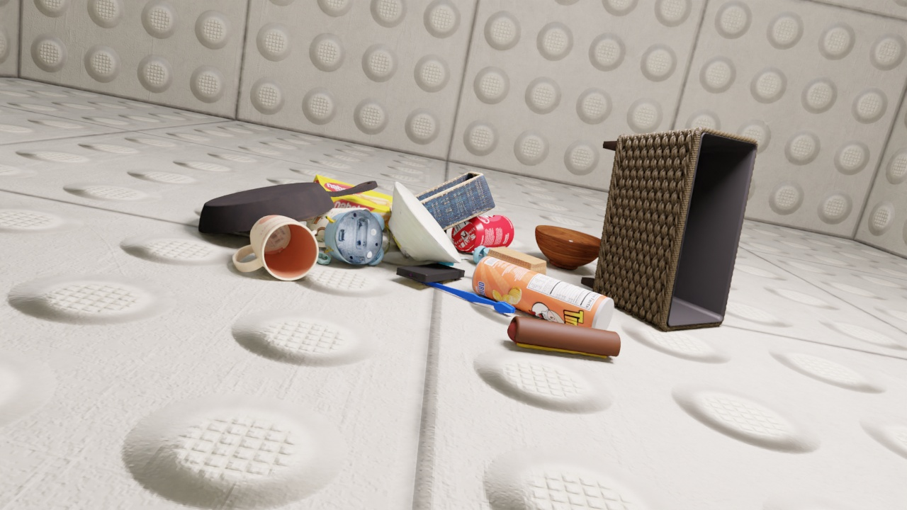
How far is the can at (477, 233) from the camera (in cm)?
133.4
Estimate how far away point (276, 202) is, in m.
1.131
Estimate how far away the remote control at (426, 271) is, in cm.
105.8
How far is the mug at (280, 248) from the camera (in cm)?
94.3
